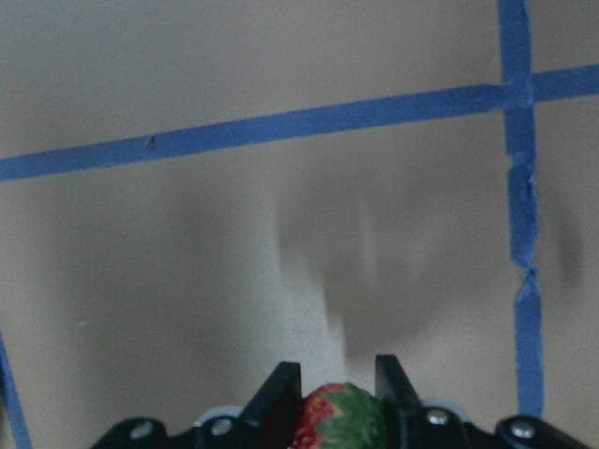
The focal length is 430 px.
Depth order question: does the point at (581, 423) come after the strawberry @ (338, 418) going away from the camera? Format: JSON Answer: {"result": true}
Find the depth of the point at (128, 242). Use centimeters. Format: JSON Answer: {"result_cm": 18.3}
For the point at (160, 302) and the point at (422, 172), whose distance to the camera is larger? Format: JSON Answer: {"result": "point at (160, 302)"}
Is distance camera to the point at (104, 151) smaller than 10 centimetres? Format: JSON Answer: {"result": false}
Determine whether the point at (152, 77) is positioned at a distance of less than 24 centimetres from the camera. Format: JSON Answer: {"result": true}
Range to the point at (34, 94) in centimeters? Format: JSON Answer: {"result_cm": 18.0}
